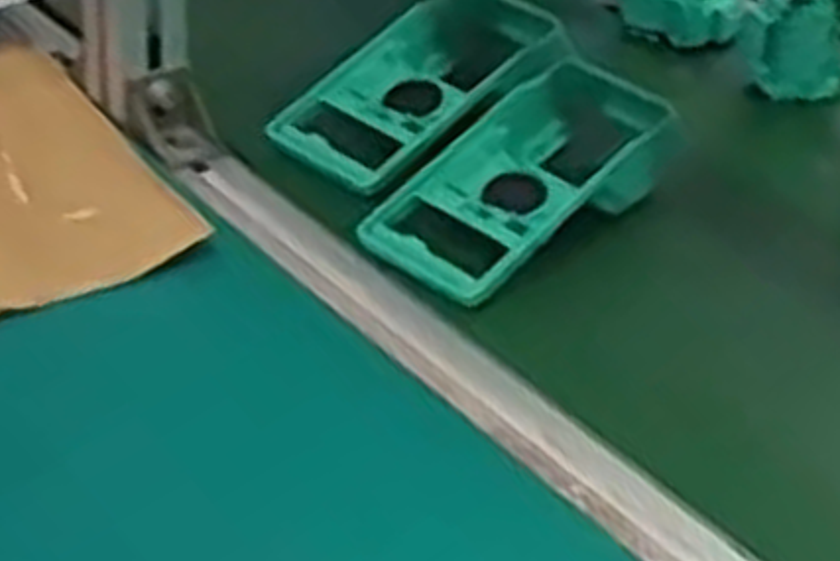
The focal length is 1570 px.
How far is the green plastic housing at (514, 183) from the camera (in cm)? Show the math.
Opposite edges: (406, 278), (642, 90)
Real size: about 15.9 cm
Size in the image = sqrt((642 - 406)^2 + (278 - 90)^2) = 302 px
Depth = focal length * real size / size in the image = 1570 * 15.9 / 302 = 82.7 cm
